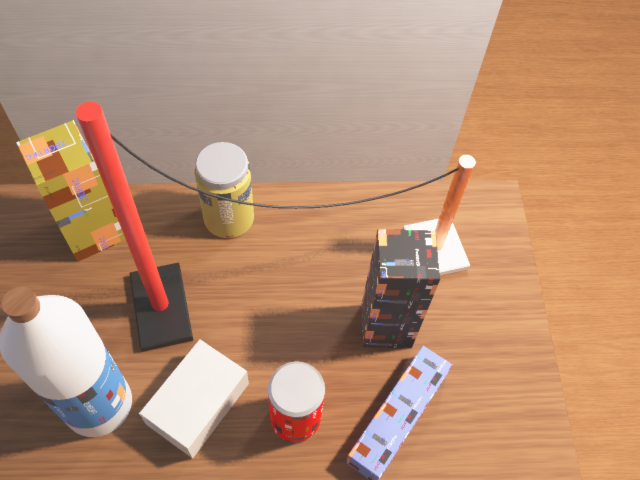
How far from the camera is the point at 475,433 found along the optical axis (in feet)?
3.008

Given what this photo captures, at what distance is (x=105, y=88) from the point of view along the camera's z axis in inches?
54.18

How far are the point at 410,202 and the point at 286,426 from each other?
0.418 m

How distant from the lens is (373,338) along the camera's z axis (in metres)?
0.942

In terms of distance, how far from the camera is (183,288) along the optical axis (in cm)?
99.0

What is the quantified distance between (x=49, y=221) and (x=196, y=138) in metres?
0.525

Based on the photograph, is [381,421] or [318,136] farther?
[318,136]

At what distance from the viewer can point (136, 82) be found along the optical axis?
1.365 m

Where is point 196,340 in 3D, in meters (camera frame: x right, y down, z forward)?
(-0.169, 0.138, 0.966)

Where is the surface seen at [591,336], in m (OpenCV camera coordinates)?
(0.679, 0.241, 1.765)

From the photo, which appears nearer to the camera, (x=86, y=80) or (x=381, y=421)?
(x=381, y=421)

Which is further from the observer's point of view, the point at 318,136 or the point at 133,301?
the point at 318,136

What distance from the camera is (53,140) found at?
0.883 metres

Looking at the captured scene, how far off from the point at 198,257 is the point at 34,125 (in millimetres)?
655

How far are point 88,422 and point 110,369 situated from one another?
0.085 m

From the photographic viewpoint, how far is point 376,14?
4.068 ft

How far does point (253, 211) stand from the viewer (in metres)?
1.048
